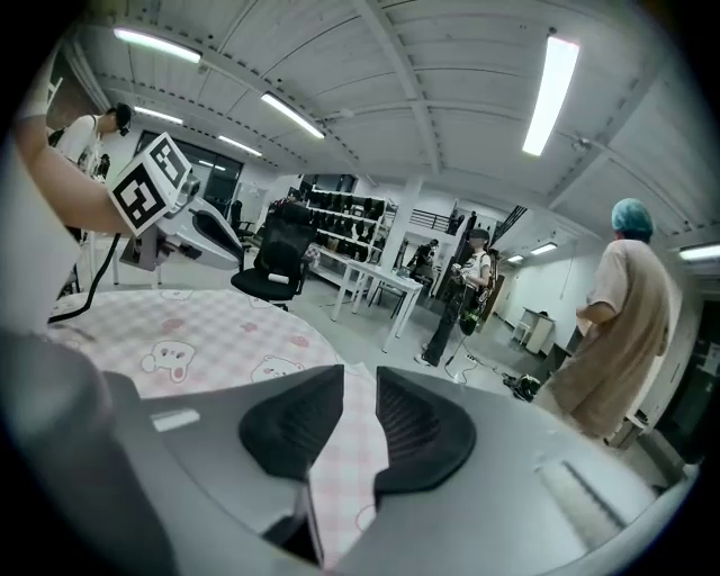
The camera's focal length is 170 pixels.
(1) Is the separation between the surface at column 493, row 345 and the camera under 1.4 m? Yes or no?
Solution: no
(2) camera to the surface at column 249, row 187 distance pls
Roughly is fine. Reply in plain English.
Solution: The depth is 4.6 m.
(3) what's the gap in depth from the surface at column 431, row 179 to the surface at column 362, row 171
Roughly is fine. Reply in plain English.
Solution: Around 0.7 m deeper.
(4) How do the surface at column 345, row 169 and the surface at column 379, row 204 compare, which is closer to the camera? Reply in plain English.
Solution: The surface at column 379, row 204 is in front.
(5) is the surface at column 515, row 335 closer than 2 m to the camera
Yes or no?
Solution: no
